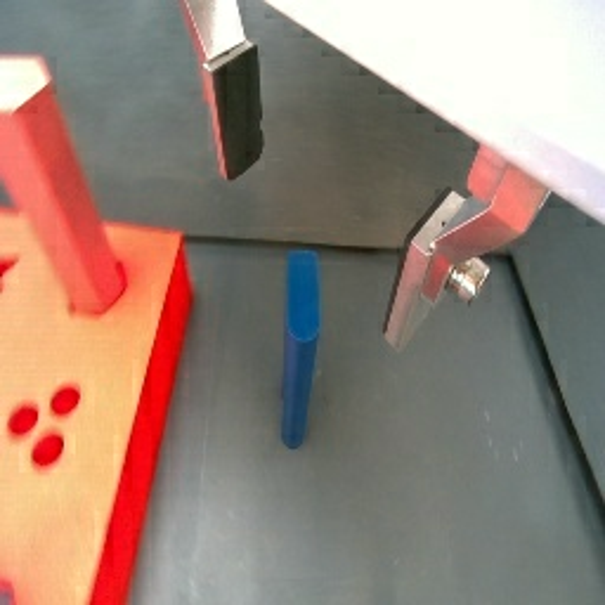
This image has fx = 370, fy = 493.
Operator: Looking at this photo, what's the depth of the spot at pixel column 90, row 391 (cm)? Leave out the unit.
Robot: 19.6
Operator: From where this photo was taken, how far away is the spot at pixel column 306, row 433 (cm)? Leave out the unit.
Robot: 24.5
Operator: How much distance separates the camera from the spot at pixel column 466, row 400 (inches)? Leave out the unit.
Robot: 10.4
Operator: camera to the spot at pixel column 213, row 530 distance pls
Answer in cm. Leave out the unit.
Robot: 21.5
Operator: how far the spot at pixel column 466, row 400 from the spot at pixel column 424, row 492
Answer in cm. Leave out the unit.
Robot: 6.4
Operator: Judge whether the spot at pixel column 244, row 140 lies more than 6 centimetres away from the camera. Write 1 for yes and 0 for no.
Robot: 1
